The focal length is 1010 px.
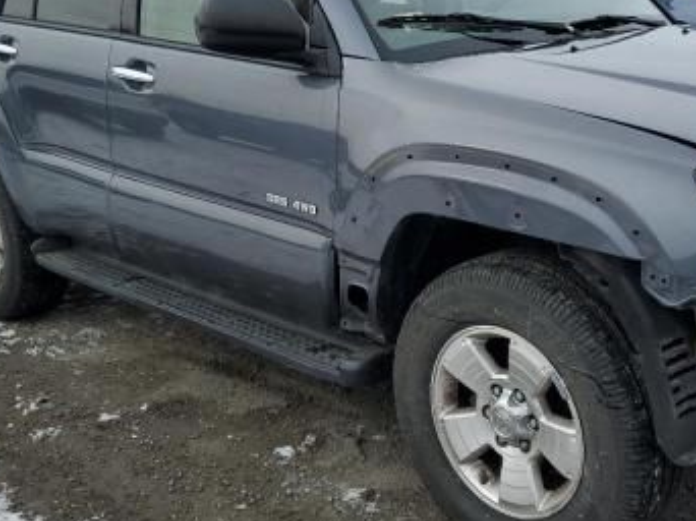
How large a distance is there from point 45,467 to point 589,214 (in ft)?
7.26

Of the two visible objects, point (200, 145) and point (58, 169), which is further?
point (58, 169)

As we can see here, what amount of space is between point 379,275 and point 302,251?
0.33 metres

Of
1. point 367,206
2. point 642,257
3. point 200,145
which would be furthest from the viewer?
point 200,145

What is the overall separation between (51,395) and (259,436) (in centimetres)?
97

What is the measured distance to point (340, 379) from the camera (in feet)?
10.4

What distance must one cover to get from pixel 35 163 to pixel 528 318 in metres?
2.57

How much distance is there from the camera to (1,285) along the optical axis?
4.86 metres

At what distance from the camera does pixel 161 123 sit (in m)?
3.67

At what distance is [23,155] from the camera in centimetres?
446

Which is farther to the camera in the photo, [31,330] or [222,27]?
[31,330]

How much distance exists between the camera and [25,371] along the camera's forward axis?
14.7 feet

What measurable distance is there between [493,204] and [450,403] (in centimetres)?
67

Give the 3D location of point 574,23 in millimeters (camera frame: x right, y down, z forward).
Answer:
(800, -837, 3478)

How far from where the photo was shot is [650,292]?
2338 mm

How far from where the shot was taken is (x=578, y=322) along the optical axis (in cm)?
254

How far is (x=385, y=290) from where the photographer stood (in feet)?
10.0

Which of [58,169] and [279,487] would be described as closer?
[279,487]

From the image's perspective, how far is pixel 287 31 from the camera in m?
3.01

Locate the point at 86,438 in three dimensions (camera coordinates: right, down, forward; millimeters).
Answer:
(-957, 652, 3850)

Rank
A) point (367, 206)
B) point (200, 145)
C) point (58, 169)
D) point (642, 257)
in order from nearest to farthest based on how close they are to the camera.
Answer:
point (642, 257) → point (367, 206) → point (200, 145) → point (58, 169)

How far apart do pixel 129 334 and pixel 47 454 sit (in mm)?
1130

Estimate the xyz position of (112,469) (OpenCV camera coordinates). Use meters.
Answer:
(-0.81, 0.72, 3.63)
